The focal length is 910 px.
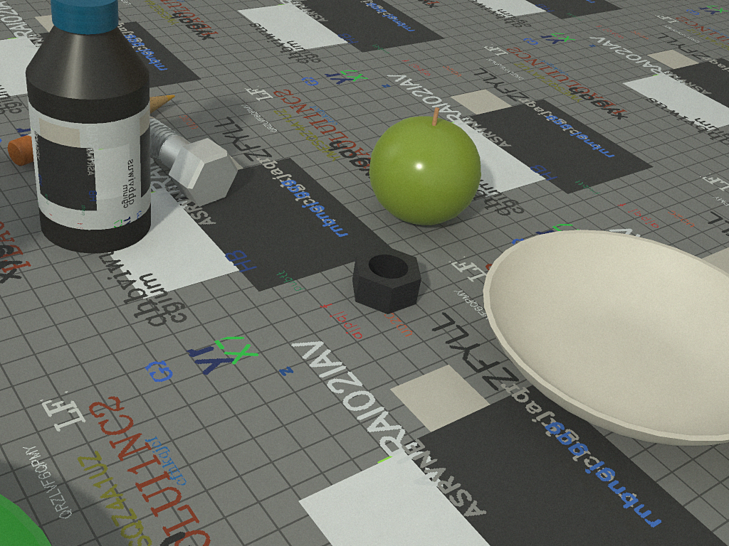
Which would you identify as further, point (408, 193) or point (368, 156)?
point (368, 156)

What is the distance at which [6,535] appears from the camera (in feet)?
0.985

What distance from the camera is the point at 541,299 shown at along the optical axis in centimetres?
47.5

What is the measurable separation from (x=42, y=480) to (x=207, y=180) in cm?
20.9

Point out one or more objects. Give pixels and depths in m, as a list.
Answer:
- bolt (193,164): 0.504 m
- bottle (90,130): 0.430 m

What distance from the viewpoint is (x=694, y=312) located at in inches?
18.85

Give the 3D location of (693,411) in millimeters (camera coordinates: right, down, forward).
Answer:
(155, 66, 429)

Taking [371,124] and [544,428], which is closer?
[544,428]

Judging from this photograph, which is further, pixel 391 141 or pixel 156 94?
pixel 156 94

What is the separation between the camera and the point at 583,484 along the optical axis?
1.275 ft

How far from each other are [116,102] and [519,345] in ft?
0.735

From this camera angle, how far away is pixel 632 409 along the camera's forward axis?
425mm

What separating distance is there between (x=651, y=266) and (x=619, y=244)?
2.1 centimetres

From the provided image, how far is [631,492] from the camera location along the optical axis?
1.275 ft

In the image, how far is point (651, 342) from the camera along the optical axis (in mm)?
467

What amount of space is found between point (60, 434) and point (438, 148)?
9.70 inches

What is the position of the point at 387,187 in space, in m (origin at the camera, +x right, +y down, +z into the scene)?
(0.013, -0.048, 0.507)

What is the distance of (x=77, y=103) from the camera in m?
0.421
